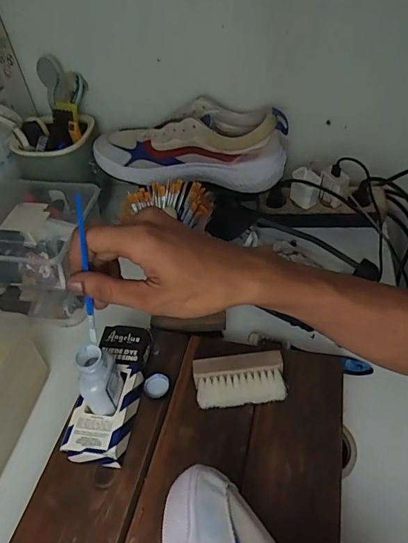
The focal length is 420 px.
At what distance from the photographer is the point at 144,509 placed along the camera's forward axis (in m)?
0.386

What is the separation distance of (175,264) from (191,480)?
16.0cm

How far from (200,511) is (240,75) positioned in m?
0.695

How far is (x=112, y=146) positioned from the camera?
0.646 m

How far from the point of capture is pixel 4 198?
63.5 cm

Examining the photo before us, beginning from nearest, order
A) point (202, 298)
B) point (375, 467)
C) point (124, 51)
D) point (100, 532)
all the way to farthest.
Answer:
point (202, 298) → point (100, 532) → point (375, 467) → point (124, 51)

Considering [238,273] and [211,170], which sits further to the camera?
[211,170]

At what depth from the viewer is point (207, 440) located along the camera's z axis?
42.3 cm

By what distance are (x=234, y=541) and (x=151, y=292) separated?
173mm

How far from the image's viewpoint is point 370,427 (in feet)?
1.604

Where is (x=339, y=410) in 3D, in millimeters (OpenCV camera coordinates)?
(144, 149, 449)

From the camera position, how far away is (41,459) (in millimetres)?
508

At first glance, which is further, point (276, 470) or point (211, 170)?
point (211, 170)

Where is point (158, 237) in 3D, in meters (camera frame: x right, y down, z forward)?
(-0.032, -0.023, 0.290)

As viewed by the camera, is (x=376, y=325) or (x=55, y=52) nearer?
(x=376, y=325)

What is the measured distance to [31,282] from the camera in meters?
0.596

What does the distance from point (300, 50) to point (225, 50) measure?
135 mm

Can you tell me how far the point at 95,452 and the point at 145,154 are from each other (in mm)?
419

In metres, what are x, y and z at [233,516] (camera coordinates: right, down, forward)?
(0.020, 0.171, 0.293)

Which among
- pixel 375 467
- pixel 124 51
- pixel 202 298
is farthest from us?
pixel 124 51

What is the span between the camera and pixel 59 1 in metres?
0.725

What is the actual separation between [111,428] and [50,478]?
8.0 cm

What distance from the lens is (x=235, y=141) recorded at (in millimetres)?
593
